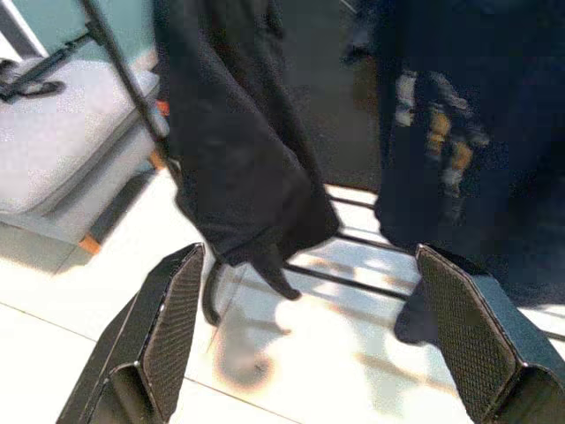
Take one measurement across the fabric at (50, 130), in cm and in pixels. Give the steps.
Physical span ≈ 22.7 cm
Endpoints: (31, 99), (80, 179)
Span in pixels = √((80 − 31)² + (179 − 99)²) = 94 px
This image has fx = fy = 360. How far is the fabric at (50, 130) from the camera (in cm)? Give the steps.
Distance = focal length × physical span ÷ span in pixels = 360 × 22.7 ÷ 94 = 86.9 cm
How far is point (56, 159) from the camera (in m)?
0.853
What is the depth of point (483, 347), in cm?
7.6
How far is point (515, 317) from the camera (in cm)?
7.4
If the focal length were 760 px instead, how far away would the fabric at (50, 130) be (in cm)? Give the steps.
Distance = focal length × physical span ÷ span in pixels = 760 × 22.7 ÷ 94 = 183.5 cm
